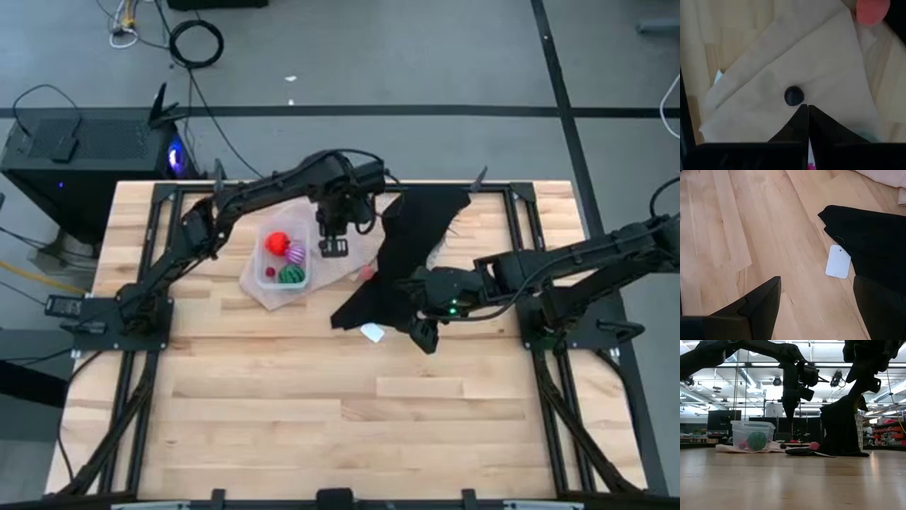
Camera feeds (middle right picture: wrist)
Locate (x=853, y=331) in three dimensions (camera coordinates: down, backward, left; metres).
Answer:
(0.110, -0.223, -0.088)

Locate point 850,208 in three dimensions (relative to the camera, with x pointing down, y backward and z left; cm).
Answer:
(-8.0, -26.9, -10.0)

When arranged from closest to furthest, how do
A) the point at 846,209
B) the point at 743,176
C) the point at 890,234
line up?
the point at 890,234, the point at 846,209, the point at 743,176

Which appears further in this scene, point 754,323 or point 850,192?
point 850,192

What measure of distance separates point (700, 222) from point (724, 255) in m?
0.14

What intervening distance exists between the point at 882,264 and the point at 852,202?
0.12 m

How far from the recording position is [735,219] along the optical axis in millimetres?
381

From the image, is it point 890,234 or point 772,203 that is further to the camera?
point 772,203

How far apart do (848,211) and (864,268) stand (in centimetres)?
10.1

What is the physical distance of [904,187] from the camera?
0.788 feet

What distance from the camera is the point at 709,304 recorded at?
344 millimetres

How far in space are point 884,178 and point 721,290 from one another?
14.68 inches

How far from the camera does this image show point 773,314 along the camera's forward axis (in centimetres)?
8.9

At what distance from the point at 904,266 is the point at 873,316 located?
0.18 metres

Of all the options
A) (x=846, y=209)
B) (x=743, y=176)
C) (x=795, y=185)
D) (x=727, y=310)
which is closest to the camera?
(x=727, y=310)

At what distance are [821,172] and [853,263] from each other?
0.20 meters

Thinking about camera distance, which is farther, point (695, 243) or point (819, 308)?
point (695, 243)

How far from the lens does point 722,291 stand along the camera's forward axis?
340 millimetres

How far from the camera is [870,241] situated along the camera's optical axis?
24.3 centimetres

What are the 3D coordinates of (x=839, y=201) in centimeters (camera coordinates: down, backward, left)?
(-9.6, -28.5, -8.5)

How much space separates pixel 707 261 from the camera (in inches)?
14.97

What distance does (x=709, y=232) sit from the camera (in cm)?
40.4

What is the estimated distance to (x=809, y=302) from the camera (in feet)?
0.86
